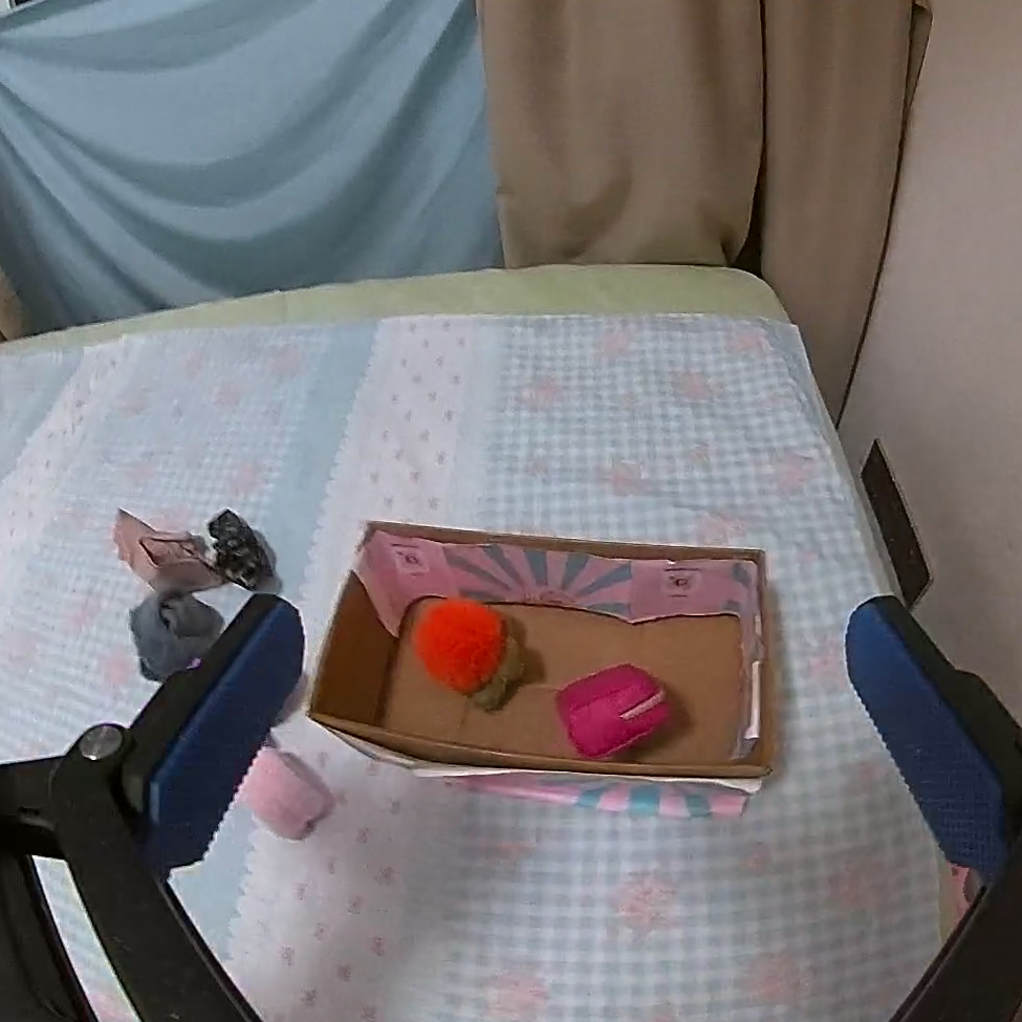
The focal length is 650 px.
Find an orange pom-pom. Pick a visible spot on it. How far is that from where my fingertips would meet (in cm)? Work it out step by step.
Where the fingertips would meet: pixel (574, 596), depth ≈ 12.9 cm
Orange pom-pom: pixel (461, 643), depth ≈ 46.4 cm
Ahead = object depth − fingertip depth = 46.4 − 12.9 = 33.5 cm
Right of the fingertips ≈ -8.2 cm
Down from the fingertips ≈ 13.4 cm
Straight-line distance = √(ahead² + right² + down²) = √(33.5² + (-8.2)² + 13.4²) = 37.0 cm
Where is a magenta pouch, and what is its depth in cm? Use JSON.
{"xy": [614, 709], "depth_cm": 38.2}
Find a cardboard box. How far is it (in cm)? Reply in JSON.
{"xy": [345, 671], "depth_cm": 43.8}
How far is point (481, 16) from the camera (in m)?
0.709
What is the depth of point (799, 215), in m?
0.825
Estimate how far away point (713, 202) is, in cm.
82.7
